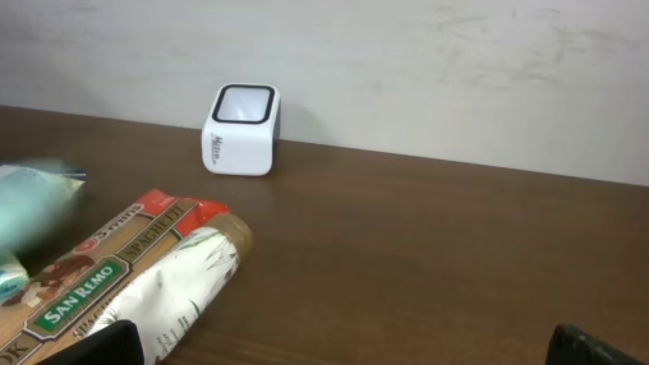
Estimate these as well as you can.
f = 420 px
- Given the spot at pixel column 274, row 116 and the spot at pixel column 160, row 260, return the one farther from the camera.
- The spot at pixel column 274, row 116.
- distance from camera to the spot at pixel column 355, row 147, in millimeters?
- Approximately 642 millimetres.
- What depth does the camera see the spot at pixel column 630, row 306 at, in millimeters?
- Approximately 350 millimetres.
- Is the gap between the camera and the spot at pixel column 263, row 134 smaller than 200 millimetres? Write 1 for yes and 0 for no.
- 0
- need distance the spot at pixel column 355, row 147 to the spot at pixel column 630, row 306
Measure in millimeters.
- Approximately 403 millimetres.
